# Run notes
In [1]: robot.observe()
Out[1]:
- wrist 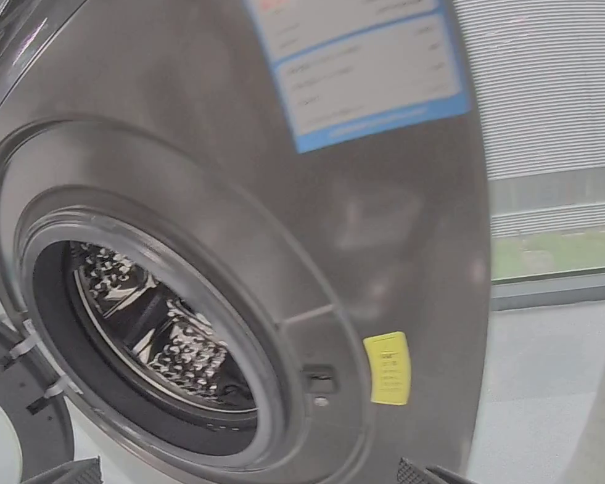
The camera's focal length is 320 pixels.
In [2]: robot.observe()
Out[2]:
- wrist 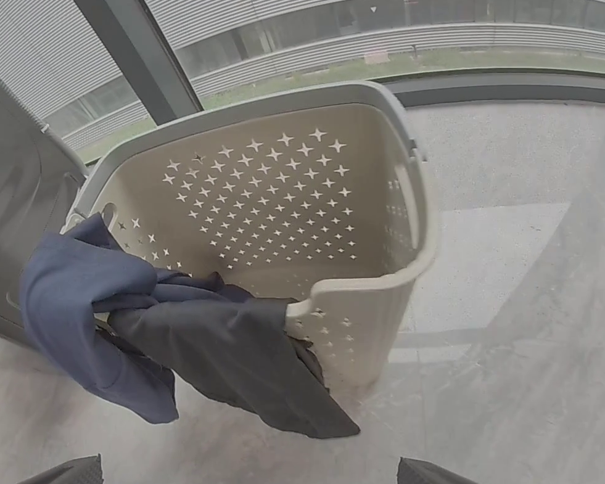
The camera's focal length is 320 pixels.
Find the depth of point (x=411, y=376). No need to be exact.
19 inches.
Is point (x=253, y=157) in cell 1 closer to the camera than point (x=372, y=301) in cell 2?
Yes.
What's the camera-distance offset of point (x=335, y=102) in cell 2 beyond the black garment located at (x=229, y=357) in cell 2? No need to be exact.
4 inches.
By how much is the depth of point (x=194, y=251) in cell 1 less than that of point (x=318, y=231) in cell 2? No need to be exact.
14 inches.
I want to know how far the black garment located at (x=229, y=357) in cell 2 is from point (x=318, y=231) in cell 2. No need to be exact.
13 inches.
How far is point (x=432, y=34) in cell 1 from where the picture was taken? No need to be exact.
4 inches.
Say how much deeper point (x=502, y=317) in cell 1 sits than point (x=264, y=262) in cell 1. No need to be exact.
27 inches.
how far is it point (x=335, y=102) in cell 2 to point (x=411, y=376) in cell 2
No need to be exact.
16 inches.
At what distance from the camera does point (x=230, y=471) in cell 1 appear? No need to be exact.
12 inches.
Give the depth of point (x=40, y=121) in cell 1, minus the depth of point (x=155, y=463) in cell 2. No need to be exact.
-11 inches.
